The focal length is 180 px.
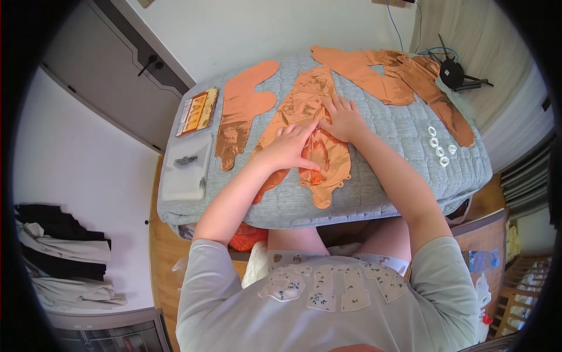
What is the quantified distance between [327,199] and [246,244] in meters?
0.490

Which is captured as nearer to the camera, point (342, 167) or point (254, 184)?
point (254, 184)

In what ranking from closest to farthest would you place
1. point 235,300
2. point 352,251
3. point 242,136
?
point 235,300, point 242,136, point 352,251

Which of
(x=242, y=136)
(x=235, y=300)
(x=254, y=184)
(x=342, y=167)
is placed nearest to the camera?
(x=235, y=300)

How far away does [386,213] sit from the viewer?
21.61 inches

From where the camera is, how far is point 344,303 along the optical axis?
0.735 ft

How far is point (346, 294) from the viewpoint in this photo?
0.797 feet

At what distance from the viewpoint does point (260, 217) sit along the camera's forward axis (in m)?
0.458

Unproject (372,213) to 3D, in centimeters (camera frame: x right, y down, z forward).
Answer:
(29.1, 10.5, 56.2)

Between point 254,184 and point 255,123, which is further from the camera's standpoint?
point 255,123

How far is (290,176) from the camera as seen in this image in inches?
17.24

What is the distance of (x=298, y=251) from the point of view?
55.7cm

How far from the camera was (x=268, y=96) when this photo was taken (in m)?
0.528

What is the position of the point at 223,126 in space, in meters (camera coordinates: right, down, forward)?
(-0.206, -0.183, 0.534)

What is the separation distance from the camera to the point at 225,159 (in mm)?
493

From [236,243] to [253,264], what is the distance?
118 mm

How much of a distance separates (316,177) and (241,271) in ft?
1.880

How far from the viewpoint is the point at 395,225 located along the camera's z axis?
0.600m

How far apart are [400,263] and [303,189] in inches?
16.92

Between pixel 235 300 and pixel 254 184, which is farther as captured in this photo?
pixel 254 184

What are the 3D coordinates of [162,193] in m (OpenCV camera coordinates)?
(-0.439, 0.035, 0.518)

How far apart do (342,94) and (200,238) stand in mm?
535

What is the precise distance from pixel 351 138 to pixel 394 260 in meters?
0.424
